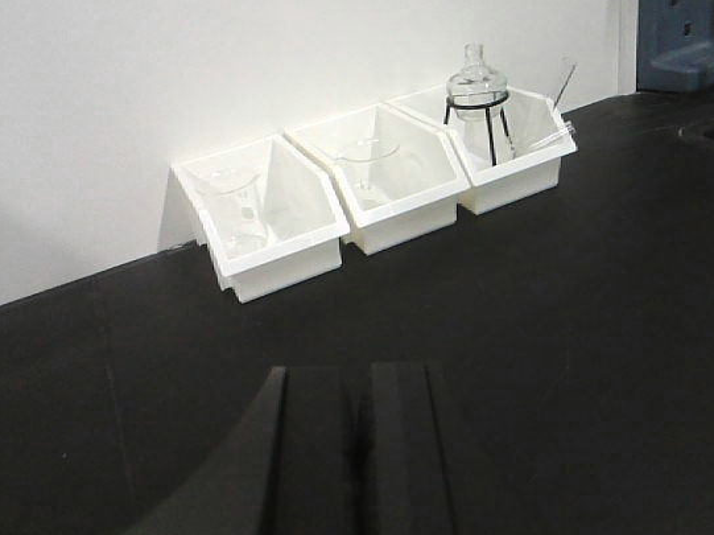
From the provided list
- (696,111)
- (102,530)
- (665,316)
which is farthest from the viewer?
(696,111)

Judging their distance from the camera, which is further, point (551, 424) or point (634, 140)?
point (634, 140)

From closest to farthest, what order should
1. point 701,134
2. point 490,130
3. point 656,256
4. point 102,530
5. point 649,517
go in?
point 649,517 → point 102,530 → point 656,256 → point 490,130 → point 701,134

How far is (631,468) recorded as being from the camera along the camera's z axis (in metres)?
0.476

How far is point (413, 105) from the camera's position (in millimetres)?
936

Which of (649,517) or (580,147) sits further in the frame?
(580,147)

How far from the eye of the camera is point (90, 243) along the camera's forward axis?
84.7cm

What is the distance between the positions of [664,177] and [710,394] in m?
0.396

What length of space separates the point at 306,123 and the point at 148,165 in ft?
0.725

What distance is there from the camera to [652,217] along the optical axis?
75.9 centimetres

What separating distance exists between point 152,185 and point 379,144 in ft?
1.044

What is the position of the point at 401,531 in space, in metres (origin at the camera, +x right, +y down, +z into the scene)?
(0.005, 0.031, 0.078)

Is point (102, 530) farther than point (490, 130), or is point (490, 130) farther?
point (490, 130)

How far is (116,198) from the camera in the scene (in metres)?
0.837

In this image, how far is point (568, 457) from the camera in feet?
1.611

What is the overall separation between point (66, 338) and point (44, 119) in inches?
10.19

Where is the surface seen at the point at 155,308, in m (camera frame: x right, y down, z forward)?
(-0.236, 0.048, 0.764)

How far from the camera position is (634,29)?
3.456ft

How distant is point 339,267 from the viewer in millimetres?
770

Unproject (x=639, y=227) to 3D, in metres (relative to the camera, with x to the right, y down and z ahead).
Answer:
(0.320, -0.045, 0.744)

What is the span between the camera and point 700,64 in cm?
103.2

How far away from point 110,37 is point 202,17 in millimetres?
111

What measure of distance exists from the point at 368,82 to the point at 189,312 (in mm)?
414
